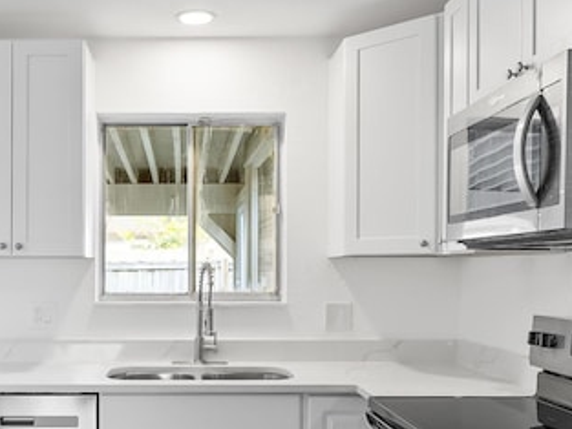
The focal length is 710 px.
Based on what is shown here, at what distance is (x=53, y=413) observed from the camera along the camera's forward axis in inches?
96.3

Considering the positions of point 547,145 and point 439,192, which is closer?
point 547,145

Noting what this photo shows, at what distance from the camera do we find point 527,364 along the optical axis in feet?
8.83

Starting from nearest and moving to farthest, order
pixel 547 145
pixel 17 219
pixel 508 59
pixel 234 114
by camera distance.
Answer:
pixel 547 145 → pixel 508 59 → pixel 17 219 → pixel 234 114

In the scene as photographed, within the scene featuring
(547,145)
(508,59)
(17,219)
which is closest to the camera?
(547,145)

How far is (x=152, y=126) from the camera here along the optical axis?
3.35 m

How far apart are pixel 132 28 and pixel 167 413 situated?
1.68 m

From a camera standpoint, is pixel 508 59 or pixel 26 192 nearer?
pixel 508 59

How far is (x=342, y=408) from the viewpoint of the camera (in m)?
2.63

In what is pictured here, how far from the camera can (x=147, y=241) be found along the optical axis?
332cm

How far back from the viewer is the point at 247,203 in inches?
135

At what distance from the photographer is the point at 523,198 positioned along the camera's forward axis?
1864 millimetres

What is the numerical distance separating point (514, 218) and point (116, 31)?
1985 millimetres

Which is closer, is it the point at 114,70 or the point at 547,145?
the point at 547,145

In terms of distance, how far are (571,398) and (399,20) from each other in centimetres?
183

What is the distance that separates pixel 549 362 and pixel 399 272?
112 centimetres

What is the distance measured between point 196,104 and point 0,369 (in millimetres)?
1471

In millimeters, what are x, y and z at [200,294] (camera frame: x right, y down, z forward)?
(-376, 352, 3080)

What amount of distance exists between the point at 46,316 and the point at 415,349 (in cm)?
168

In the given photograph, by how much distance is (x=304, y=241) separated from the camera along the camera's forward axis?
3313 mm

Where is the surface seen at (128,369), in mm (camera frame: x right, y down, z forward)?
(-669, 663, 2938)

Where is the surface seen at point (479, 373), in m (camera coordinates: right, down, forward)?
(0.78, 0.66, 3.03)

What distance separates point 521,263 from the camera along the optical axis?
285 centimetres
